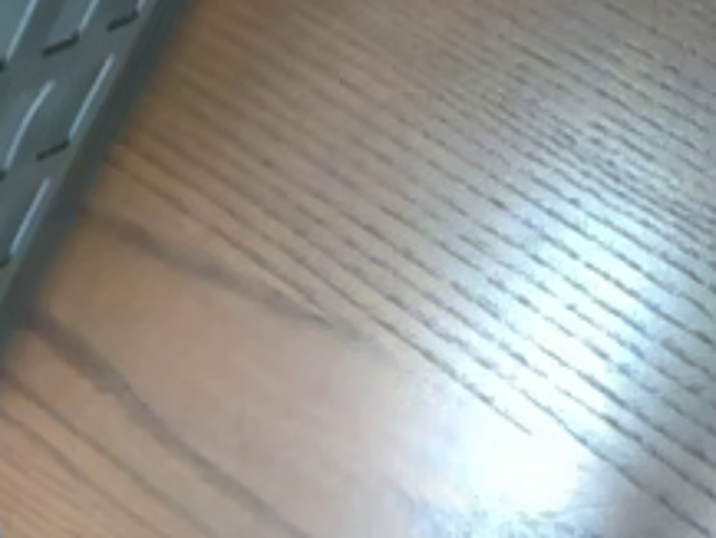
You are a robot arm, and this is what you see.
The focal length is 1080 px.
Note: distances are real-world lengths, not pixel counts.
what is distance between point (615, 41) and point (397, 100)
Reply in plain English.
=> They're about 0.057 m apart.
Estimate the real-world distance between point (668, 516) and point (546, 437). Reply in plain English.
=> I'd say 0.036 m.
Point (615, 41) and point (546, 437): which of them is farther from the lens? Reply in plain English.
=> It's point (546, 437).
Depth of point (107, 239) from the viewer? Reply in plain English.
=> It's roughly 0.315 m from the lens.
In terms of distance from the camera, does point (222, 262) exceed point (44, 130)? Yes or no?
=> yes
